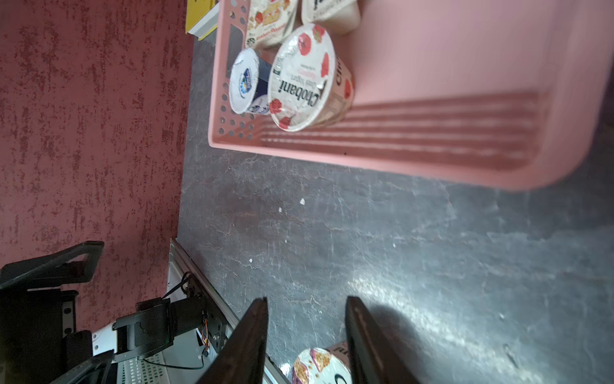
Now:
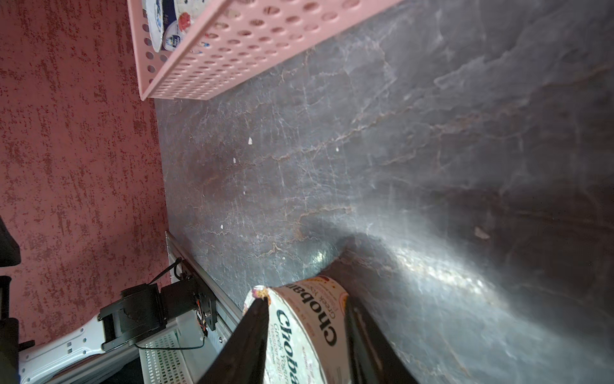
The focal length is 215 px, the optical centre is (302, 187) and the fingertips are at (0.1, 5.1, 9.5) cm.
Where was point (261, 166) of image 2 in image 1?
[310, 226]
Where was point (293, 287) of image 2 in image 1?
[342, 351]
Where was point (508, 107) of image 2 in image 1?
[540, 274]
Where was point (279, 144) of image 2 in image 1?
[334, 217]
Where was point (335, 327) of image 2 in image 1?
out of view
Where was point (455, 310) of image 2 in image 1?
out of view
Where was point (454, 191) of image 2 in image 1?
[493, 315]
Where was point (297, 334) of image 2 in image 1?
out of view
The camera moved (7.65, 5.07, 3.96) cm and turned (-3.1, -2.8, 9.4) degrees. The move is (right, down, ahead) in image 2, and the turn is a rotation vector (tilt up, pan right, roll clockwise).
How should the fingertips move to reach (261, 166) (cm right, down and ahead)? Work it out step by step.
Match in image 1: (310, 226)
Lens distortion: small
With the camera's turn undone = (310, 226) rotated by (3.1, 2.8, -9.4) degrees = (326, 212)
Parallax in x = 326 - 261 = 65 px
Pixels from centre = 326 - 302 = 24 px
Depth = (focal length * move right - pixels from centre * move ahead) / parallax = (215 * 7.65 - 24 * 3.96) / 65 = (1644.75 - 95.04) / 65 = 1549.71 / 65 = 23.8 cm
Right of the camera = (x - centre x) * depth / focal length = (261 - 302) * 23.8 / 215 = -4.5 cm
Down from the camera = (y - centre y) * depth / focal length = (166 - 187) * 23.8 / 215 = -2.3 cm
From the fingertips = (right, down, depth) - fingertips = (-4.5, -2.3, 23.8) - (0.1, 5.1, 9.5) = (-4.6, -7.4, 14.3) cm
Between the fingers? no
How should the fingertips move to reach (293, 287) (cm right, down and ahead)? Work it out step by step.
Match in image 1: (342, 351)
Lens distortion: small
With the camera's turn undone = (342, 351) rotated by (3.1, 2.8, -9.4) degrees = (376, 326)
Parallax in x = 376 - 293 = 83 px
Pixels from centre = 376 - 302 = 74 px
Depth = (focal length * move right - pixels from centre * move ahead) / parallax = (215 * 7.65 - 74 * 3.96) / 83 = (1644.75 - 293.04) / 83 = 1351.71 / 83 = 16.3 cm
Right of the camera ~ -0.7 cm
Down from the camera ~ 7.1 cm
From the fingertips = (right, down, depth) - fingertips = (-0.7, 7.1, 16.3) - (0.1, 5.1, 9.5) = (-0.8, 2.0, 6.8) cm
Between the fingers? no
